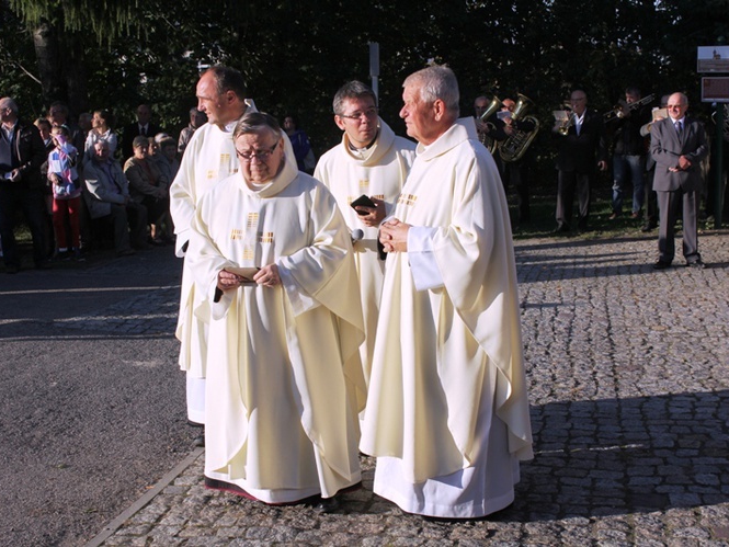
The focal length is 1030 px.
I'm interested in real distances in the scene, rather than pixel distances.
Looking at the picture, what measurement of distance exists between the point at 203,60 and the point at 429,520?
16.4 metres

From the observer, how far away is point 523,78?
75.2 feet

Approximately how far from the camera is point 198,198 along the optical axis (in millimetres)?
6027

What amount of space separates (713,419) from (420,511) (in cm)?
246

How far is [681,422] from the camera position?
6.39 meters

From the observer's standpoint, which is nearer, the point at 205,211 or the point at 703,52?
the point at 205,211

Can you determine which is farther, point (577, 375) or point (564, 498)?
point (577, 375)

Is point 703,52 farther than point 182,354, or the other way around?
point 703,52

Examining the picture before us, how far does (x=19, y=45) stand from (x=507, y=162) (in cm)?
1074

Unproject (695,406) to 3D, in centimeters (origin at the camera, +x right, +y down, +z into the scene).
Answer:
(215, 86, 673)

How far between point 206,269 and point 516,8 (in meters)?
19.3

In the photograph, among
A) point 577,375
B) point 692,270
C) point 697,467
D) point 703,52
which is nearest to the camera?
point 697,467

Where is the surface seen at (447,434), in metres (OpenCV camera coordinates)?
(0.39, 0.76, 4.88)

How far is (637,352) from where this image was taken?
8233 millimetres

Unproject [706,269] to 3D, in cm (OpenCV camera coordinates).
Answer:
(404, -5, 1223)

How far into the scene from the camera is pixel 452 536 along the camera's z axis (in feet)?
15.5

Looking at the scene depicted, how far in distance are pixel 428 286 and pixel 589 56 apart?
18.8 metres

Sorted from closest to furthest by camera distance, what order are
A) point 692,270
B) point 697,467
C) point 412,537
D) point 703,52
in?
point 412,537 < point 697,467 < point 692,270 < point 703,52

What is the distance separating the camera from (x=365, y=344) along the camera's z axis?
5805 mm

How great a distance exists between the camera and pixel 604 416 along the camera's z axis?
21.6 feet

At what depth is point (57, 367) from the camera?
8.09 metres

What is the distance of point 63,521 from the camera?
5102mm

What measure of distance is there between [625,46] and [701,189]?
11015mm
